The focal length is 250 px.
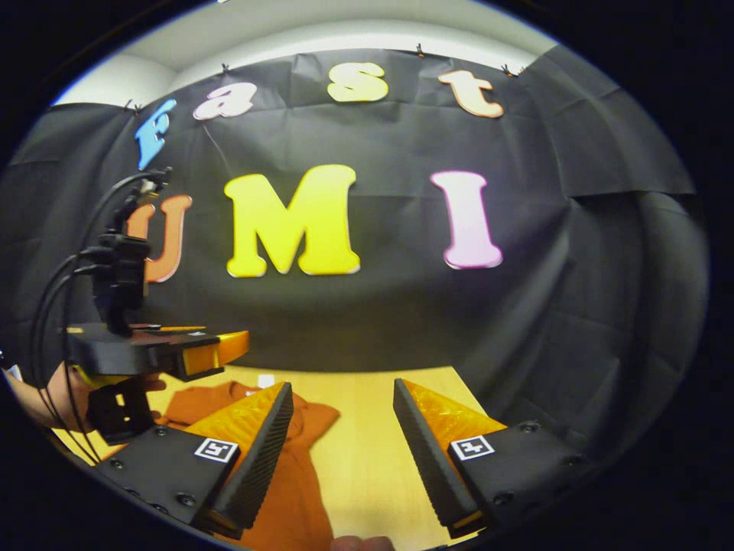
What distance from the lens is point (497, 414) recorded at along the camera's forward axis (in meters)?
0.70

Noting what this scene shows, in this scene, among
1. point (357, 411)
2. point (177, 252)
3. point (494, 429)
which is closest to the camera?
point (494, 429)

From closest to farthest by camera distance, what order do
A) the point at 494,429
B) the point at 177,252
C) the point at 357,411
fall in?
1. the point at 494,429
2. the point at 357,411
3. the point at 177,252

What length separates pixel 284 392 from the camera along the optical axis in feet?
0.41

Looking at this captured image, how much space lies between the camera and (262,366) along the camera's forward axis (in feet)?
2.25

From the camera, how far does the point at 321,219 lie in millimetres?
580

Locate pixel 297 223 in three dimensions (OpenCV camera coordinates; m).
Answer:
(-0.170, -0.149, 0.579)

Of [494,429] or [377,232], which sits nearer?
[494,429]

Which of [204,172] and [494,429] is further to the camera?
[204,172]

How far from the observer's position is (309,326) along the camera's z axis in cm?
62.5

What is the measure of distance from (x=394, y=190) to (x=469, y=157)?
0.893 ft

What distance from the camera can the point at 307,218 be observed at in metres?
0.58

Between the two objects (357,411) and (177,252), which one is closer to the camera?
(357,411)

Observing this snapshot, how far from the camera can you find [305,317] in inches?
24.12

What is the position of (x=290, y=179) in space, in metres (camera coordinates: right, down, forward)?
(-0.197, -0.290, 0.578)

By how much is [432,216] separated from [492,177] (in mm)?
252

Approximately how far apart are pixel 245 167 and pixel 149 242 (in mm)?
441

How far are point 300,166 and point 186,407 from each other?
760 millimetres

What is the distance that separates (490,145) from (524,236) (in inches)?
12.98

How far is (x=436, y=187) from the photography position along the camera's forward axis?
1.947 feet

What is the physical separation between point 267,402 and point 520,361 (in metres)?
0.85

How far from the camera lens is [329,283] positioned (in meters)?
0.60

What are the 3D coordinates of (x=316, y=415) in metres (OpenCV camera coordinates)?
(-0.105, 0.357, 0.460)
